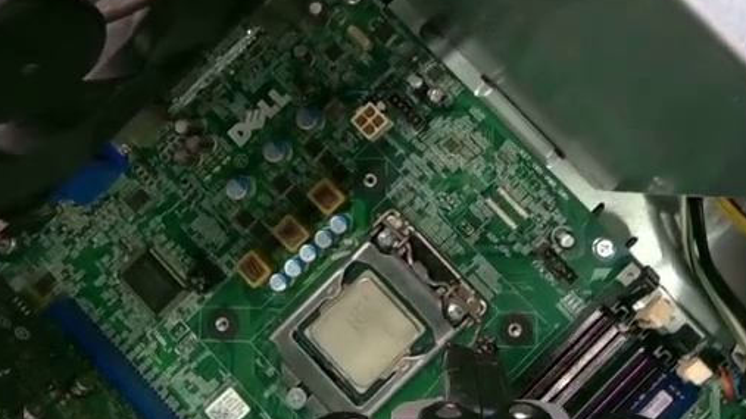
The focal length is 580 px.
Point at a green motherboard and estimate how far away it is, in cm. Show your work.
Position in the image: (322, 138)
Edges: (174, 415), (479, 99)
Apparent size = sqrt((479 - 174)^2 + (415 - 99)^2) = 439 px
Real size ≈ 16.1 cm
Distance from the camera = focal length * real size / apparent size = 580 * 16.1 / 439 = 21.3 cm
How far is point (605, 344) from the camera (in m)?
0.20
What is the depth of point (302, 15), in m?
0.22
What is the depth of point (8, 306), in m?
0.19
